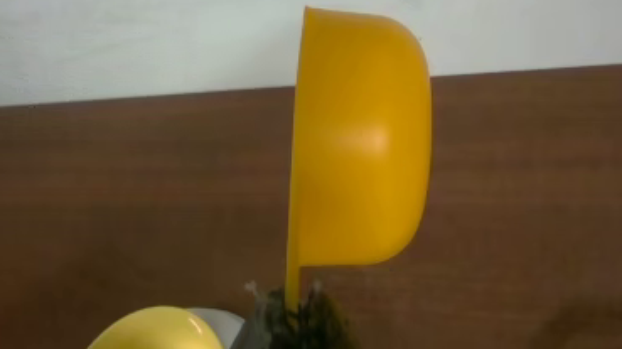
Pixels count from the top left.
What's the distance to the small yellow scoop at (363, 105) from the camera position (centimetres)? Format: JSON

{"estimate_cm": 10.2}

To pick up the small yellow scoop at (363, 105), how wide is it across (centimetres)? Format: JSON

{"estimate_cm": 2.7}

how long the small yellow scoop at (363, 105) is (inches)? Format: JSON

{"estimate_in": 2.0}

